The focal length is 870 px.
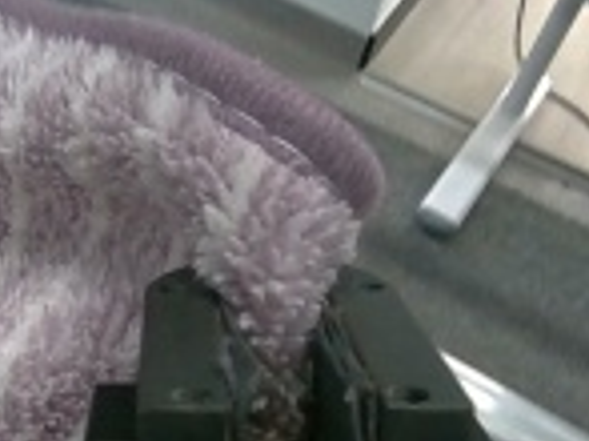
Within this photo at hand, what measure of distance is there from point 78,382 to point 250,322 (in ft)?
0.103

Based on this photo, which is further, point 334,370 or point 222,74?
point 222,74

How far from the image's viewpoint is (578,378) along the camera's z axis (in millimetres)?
1306

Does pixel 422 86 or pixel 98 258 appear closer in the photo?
pixel 98 258

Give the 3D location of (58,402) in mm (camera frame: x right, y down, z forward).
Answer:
(-32, 25, 113)

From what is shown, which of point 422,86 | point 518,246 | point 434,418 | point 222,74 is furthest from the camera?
point 422,86

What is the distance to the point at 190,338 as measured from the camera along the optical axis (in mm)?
87

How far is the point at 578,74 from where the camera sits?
1851mm

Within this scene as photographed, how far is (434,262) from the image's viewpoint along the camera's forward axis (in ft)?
4.560

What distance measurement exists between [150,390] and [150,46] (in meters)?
0.056

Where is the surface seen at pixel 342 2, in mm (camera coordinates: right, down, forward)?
(78, -388, 1612)

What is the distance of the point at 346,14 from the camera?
1.625 meters

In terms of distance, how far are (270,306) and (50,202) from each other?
0.042m

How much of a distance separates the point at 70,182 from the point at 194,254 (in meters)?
0.025

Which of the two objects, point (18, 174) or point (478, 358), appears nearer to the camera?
point (18, 174)

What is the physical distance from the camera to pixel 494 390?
1.249 metres

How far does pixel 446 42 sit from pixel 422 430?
1.792 meters

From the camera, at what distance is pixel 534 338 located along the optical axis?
4.381 feet

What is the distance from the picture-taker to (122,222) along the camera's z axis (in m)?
0.113

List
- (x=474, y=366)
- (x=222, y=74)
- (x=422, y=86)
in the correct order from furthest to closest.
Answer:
(x=422, y=86) → (x=474, y=366) → (x=222, y=74)

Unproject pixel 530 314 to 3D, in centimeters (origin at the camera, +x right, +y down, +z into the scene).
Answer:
(35.2, 14.5, 136.7)

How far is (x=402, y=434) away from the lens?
7.6 centimetres

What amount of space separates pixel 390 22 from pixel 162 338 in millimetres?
1704
